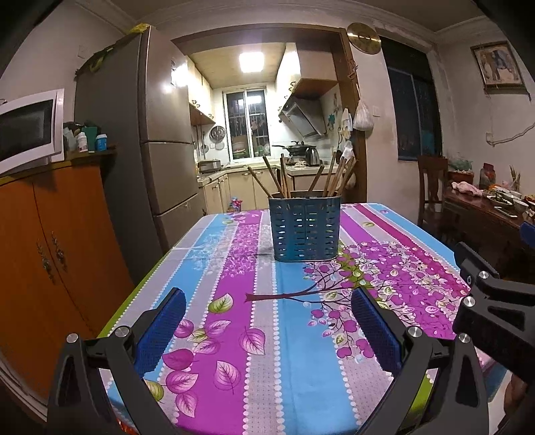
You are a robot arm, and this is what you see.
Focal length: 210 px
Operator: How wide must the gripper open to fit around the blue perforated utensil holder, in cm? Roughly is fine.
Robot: about 14 centimeters
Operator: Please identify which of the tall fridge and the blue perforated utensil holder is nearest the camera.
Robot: the blue perforated utensil holder
